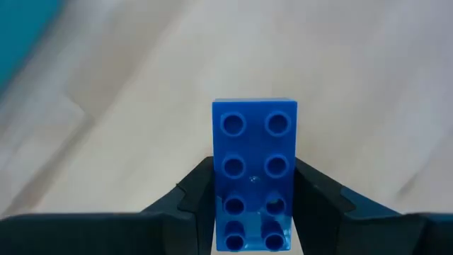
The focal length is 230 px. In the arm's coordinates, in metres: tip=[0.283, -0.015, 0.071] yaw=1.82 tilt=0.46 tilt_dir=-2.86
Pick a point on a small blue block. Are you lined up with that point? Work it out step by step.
Small blue block: at (253, 122)
Spot straight below the gripper: (249, 170)
Gap right in the image ≈ 0.000 m
Gap up in the image ≈ 0.019 m
Image right, in the arm's axes = (cos(yaw), sin(yaw)) = (cos(1.82), sin(1.82)) = (-0.247, 0.969)
Image up, in the arm's axes = (-sin(yaw), cos(yaw)) = (-0.969, -0.247)
Move = gap right · image right + gap up · image up = 0.000 · (-0.247, 0.969) + 0.019 · (-0.969, -0.247) = (-0.018, -0.005) m
New position = tip + move = (0.283, -0.015) + (-0.018, -0.005) = (0.265, -0.020) m
Length of the move = √((-0.018)² + (-0.005)²) = 0.019 m
Lined up (within 0.02 m)? 0.019 < 0.02, so yes
